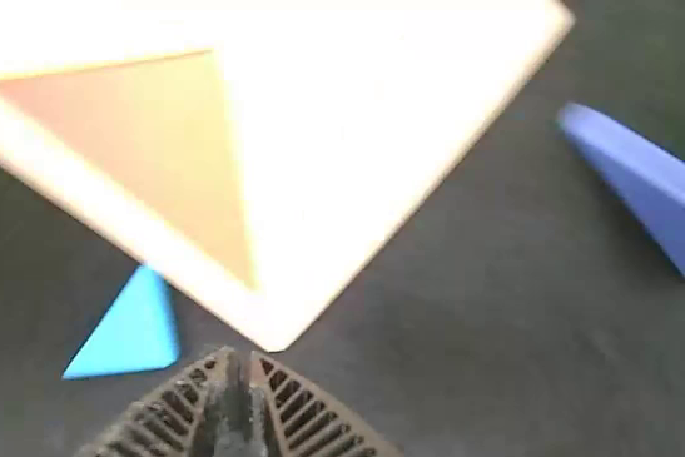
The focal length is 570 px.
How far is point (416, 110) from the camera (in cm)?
16.2
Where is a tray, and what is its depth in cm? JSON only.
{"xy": [385, 139], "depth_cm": 16.4}
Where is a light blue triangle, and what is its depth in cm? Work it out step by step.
Location: (128, 331)
Endpoints: (101, 319), (168, 366)
Size in the image = sqrt((168 - 101)^2 + (366 - 319)^2) = 82 px
Physical size: about 2.5 cm
Depth = focal length * physical size / size in the image = 570 * 2.5 / 82 = 17.4 cm
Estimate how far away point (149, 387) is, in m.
0.187
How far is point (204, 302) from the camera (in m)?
0.178
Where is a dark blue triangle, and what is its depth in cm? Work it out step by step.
Location: (635, 155)
Endpoints: (619, 196), (669, 154)
Size in the image = sqrt((669 - 619)^2 + (196 - 154)^2) = 65 px
Physical size: about 1.9 cm
Depth = focal length * physical size / size in the image = 570 * 1.9 / 65 = 16.7 cm
